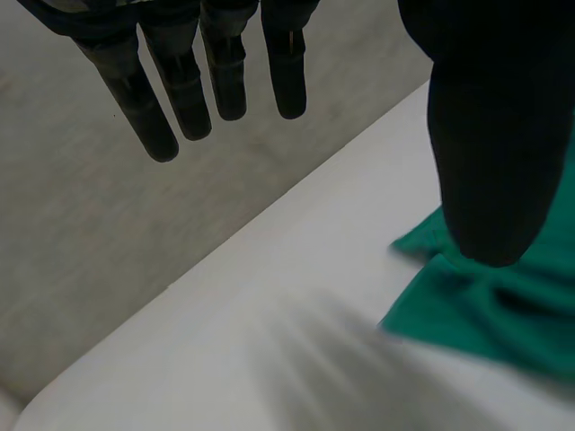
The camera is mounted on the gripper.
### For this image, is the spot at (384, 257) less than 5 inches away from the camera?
Nope

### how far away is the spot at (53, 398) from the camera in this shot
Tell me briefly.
Looks like 20.7 inches.

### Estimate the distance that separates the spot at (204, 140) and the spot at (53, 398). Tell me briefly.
Roughly 18.7 inches in a straight line.

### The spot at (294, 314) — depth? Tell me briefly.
It's 13.2 inches away.

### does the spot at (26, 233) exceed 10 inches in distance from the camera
Yep

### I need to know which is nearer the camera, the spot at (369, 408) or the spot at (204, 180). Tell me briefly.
That would be the spot at (369, 408).

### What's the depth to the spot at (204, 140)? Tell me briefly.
Maybe 25.5 inches.

